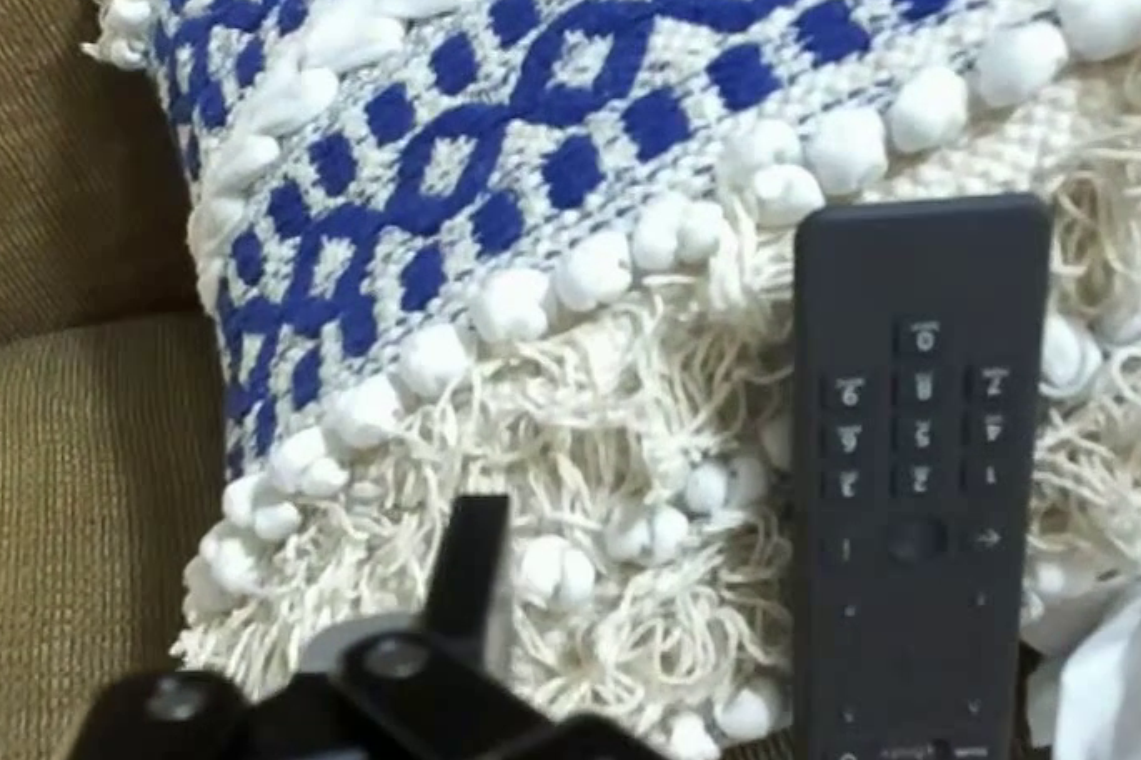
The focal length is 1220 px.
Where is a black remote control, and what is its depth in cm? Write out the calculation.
Location: (916, 269)
Opposite edges: (793, 500), (1026, 504)
Apparent span = √((1026 - 793)² + (504 - 500)²) = 233 px
Physical span ≈ 4.4 cm
Distance from the camera = focal length · physical span / apparent span = 1220 · 4.4 / 233 = 23.0 cm
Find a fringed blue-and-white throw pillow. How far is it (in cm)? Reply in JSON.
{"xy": [547, 40], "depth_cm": 30.6}
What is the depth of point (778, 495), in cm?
25.1
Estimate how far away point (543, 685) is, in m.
0.256
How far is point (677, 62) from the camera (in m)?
0.280
